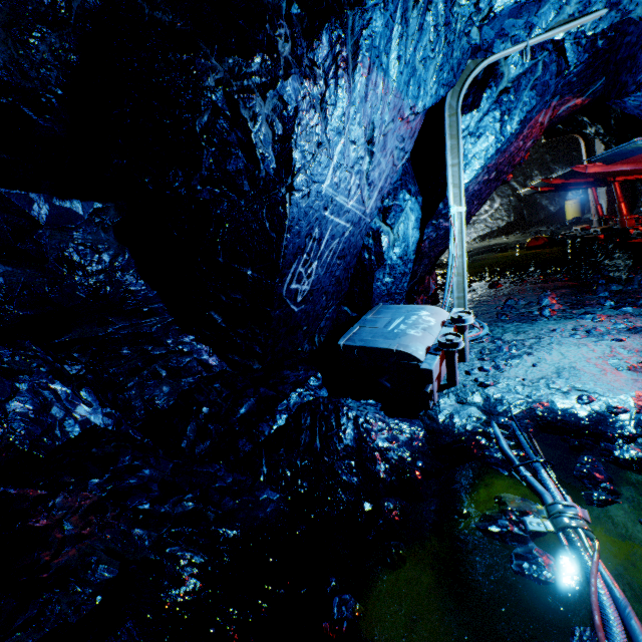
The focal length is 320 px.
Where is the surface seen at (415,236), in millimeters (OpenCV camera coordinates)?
(1420, -1270, 4809)

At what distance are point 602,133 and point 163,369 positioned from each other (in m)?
10.6

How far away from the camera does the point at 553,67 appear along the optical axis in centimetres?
408

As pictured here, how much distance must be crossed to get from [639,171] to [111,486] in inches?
449

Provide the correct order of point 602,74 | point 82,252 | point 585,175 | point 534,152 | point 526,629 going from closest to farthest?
1. point 526,629
2. point 82,252
3. point 602,74
4. point 585,175
5. point 534,152

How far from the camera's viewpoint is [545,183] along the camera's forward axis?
10.4 m

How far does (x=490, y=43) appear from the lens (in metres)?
3.74

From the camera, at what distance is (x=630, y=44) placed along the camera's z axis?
383 cm

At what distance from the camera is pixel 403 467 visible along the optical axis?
2.62m

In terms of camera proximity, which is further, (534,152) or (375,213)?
(534,152)

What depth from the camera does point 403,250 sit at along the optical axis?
4758 mm

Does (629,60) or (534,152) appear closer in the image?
(629,60)

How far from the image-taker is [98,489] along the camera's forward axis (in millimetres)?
2012

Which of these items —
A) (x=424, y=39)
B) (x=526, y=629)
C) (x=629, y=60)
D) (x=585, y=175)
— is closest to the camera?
(x=526, y=629)

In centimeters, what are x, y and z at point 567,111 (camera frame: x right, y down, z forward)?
(390, -331, 508)

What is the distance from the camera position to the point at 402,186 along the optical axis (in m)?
4.50

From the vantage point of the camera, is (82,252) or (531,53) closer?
(82,252)

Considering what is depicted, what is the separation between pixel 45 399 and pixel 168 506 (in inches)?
45.1

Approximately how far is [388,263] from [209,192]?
2916 millimetres

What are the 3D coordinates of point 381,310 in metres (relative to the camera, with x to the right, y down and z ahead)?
(0.89, -0.16, 4.73)

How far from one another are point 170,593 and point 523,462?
2553mm

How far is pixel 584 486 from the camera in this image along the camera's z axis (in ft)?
7.43

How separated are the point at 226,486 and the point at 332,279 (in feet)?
9.15
